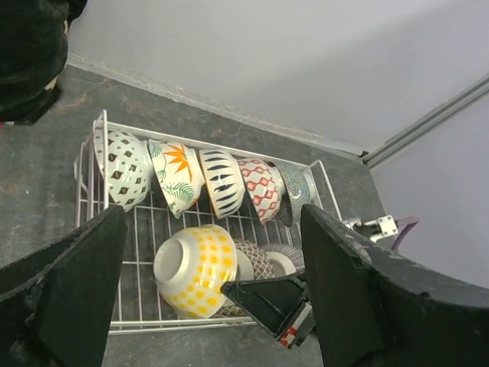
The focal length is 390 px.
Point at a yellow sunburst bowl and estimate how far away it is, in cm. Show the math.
Pixel: (196, 260)
Endpoints: (195, 227), (195, 317)
Apparent size = 317 − 227 = 90 px
Real size ≈ 10.4 cm
Distance = focal length × real size ÷ apparent size = 390 × 10.4 ÷ 90 = 45.1 cm
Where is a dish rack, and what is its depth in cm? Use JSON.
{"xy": [141, 311], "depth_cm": 52.7}
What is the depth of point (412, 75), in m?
0.833
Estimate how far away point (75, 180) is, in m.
0.582
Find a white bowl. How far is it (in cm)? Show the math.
Pixel: (221, 170)
Endpoints: (216, 149), (232, 212)
Apparent size = √((232 − 216)² + (212 − 149)²) = 65 px
Real size ≈ 9.6 cm
Distance = focal length × real size ÷ apparent size = 390 × 9.6 ÷ 65 = 57.6 cm
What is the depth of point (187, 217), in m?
0.646
